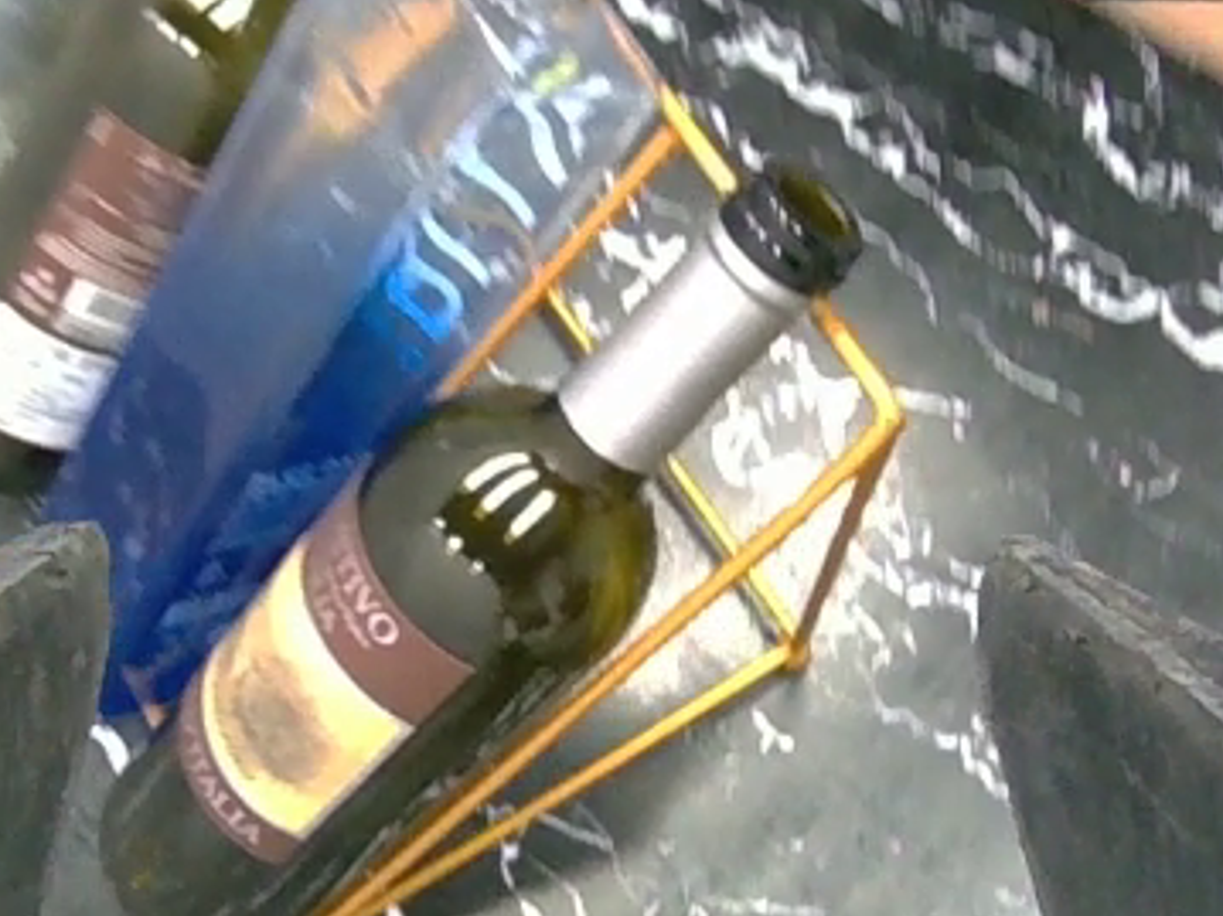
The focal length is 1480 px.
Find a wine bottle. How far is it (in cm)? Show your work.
Position in the image: (451, 594)
Edge pixels: (384, 449), (586, 670)
Apparent size = sqrt((586 - 384)^2 + (670 - 449)^2) = 299 px
Physical size: about 6.9 cm
Distance = focal length * physical size / apparent size = 1480 * 6.9 / 299 = 34.2 cm
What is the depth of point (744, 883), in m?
0.462
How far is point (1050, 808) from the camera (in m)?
0.129
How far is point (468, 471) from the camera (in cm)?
32.8
